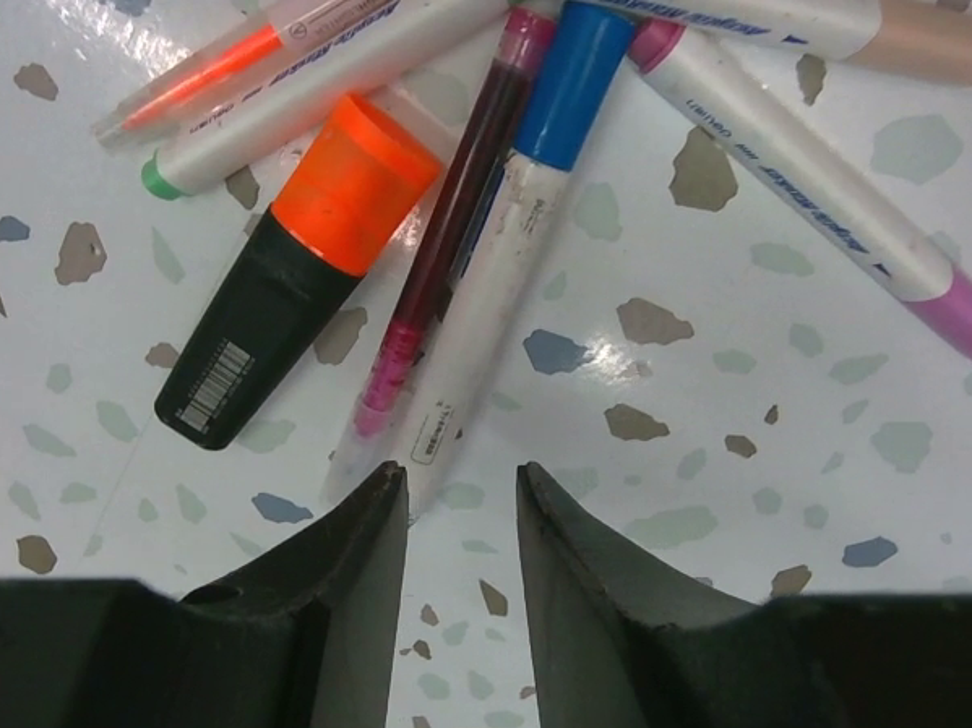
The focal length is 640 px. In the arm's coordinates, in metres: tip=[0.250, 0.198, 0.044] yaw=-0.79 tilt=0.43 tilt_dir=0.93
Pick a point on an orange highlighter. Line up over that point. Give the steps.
Orange highlighter: at (284, 31)
Spot straight below the gripper: (467, 420)
Offset right in the image: about -0.039 m
Offset up in the image: about 0.093 m
Image right, in the arm's axes = (cos(yaw), sin(yaw)) = (cos(-0.79), sin(-0.79)) = (0.704, -0.710)
Image up, in the arm's axes = (-sin(yaw), cos(yaw)) = (0.710, 0.704)
Move = offset right * image right + offset up * image up = -0.039 * (0.704, -0.710) + 0.093 * (0.710, 0.704) = (0.039, 0.093) m
Goal = tip + move = (0.250, 0.198) + (0.039, 0.093) = (0.289, 0.291) m
Length of the move = sqrt(0.039^2 + 0.093^2) = 0.101 m
Lined up before the move (within 0.02 m)? 0.101 >= 0.02, so no
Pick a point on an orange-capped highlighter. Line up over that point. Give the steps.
Orange-capped highlighter: at (352, 187)
Spot straight below the gripper: (467, 420)
Offset right in the image: about -0.024 m
Offset up in the image: about 0.062 m
Image right, in the arm's axes = (cos(yaw), sin(yaw)) = (cos(-0.79), sin(-0.79)) = (0.704, -0.710)
Image up, in the arm's axes = (-sin(yaw), cos(yaw)) = (0.710, 0.704)
Move = offset right * image right + offset up * image up = -0.024 * (0.704, -0.710) + 0.062 * (0.710, 0.704) = (0.027, 0.061) m
Goal = tip + move = (0.250, 0.198) + (0.027, 0.061) = (0.277, 0.259) m
Length of the move = sqrt(0.027^2 + 0.061^2) = 0.067 m
Lined up before the move (within 0.02 m)? 0.067 >= 0.02, so no
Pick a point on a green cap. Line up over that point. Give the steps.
Green cap: at (158, 187)
Spot straight below the gripper: (467, 420)
Offset right in the image: about -0.073 m
Offset up in the image: about 0.061 m
Image right, in the arm's axes = (cos(yaw), sin(yaw)) = (cos(-0.79), sin(-0.79)) = (0.704, -0.710)
Image up, in the arm's axes = (-sin(yaw), cos(yaw)) = (0.710, 0.704)
Move = offset right * image right + offset up * image up = -0.073 * (0.704, -0.710) + 0.061 * (0.710, 0.704) = (-0.008, 0.095) m
Goal = tip + move = (0.250, 0.198) + (-0.008, 0.095) = (0.242, 0.293) m
Length of the move = sqrt((-0.008)^2 + 0.095^2) = 0.095 m
Lined up before the move (within 0.02 m)? 0.095 >= 0.02, so no
